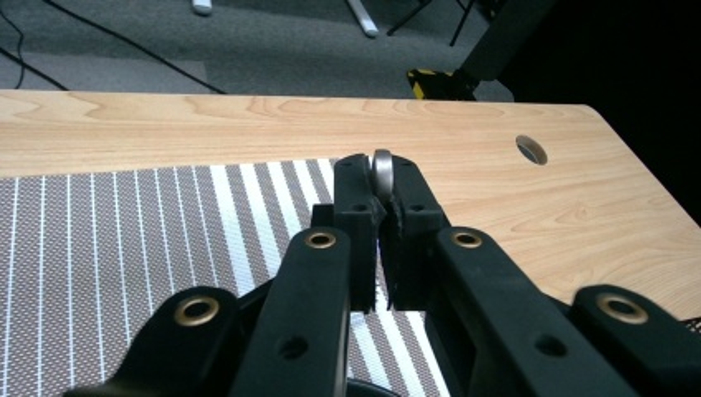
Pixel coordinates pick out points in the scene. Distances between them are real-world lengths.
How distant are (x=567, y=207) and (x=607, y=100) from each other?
0.972 m

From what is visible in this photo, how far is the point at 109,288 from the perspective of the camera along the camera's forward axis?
20.8 centimetres

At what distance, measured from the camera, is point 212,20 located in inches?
55.72

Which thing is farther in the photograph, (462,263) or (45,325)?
(45,325)

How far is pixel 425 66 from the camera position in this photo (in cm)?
180.5

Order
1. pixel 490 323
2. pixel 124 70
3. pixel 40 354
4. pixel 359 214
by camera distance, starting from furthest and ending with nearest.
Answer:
pixel 124 70 > pixel 40 354 > pixel 359 214 > pixel 490 323

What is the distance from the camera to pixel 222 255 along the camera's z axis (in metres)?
0.242

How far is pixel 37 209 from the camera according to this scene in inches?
8.55

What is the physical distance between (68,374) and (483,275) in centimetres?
21.7

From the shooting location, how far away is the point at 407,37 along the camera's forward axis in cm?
190.8

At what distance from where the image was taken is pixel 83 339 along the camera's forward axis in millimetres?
191

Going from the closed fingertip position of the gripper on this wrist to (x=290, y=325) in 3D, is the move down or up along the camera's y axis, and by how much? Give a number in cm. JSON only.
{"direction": "down", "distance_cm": 2.4}

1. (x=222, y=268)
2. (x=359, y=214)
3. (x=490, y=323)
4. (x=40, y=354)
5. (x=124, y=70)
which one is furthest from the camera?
(x=124, y=70)

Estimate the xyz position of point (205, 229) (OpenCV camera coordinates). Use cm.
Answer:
(-10.0, 2.1, 24.8)

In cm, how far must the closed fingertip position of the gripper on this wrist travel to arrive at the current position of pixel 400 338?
18.3

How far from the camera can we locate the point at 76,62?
3.548 ft

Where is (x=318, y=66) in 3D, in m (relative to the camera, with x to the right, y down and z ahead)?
(-0.134, -0.547, 1.487)

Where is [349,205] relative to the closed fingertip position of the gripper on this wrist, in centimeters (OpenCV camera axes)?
(-0.5, 0.6, -2.1)

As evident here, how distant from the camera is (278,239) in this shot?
0.265m

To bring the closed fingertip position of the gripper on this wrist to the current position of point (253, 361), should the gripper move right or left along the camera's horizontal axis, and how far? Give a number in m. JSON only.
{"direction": "left", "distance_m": 0.018}

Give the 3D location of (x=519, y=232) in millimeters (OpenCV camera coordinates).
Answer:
(174, 34, 368)

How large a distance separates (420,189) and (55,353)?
21.0 centimetres

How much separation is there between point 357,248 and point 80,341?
0.192m

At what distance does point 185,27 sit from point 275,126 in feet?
4.242

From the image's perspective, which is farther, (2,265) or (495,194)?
(495,194)

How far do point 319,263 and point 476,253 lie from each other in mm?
31

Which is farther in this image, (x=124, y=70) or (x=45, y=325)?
(x=124, y=70)
